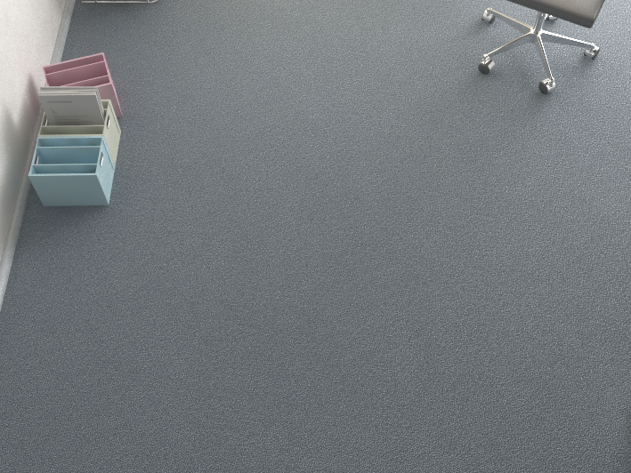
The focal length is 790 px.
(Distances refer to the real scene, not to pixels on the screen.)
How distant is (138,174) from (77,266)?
0.45m

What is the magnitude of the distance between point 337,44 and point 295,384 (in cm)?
162

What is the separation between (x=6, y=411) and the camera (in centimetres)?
263

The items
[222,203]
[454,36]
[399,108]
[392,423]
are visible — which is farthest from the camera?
[454,36]

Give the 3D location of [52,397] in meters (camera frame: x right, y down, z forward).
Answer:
(-0.86, 0.53, 2.65)

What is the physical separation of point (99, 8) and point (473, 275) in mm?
2132

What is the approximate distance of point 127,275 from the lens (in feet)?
9.52

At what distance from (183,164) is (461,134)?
1139 mm

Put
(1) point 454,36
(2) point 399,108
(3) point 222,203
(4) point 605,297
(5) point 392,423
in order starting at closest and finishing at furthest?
(5) point 392,423 → (4) point 605,297 → (3) point 222,203 → (2) point 399,108 → (1) point 454,36

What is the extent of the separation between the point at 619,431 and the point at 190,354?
4.76 ft

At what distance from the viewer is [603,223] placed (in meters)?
2.99

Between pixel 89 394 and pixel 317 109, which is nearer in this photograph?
pixel 89 394

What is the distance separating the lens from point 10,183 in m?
3.00

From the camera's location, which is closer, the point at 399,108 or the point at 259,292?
the point at 259,292

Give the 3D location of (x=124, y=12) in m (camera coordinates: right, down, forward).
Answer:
(-0.88, -1.03, 3.65)

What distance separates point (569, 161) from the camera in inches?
124

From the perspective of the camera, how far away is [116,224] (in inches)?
119

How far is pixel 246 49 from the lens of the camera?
3.52 metres

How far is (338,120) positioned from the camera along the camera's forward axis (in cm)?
328

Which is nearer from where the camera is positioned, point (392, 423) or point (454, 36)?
point (392, 423)

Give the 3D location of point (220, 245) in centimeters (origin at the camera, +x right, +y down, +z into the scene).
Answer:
(-35, 3, 296)

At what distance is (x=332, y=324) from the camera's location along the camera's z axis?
9.12 ft

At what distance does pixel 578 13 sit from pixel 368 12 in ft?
3.57
